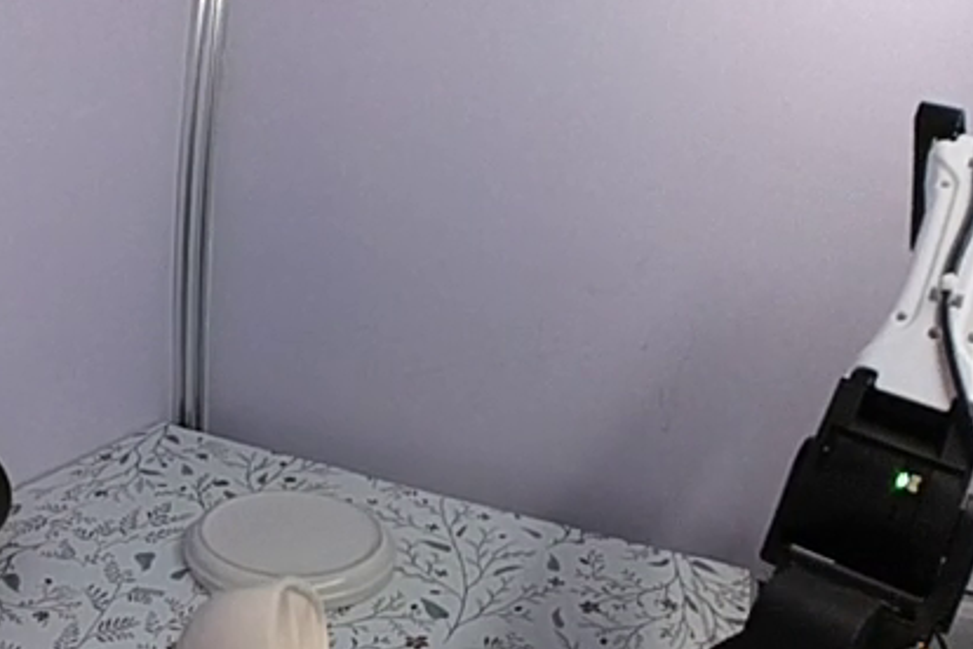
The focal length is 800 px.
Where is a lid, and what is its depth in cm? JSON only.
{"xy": [276, 534], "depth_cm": 67.6}
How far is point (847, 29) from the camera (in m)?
0.615
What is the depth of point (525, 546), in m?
0.756
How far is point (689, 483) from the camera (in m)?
0.798
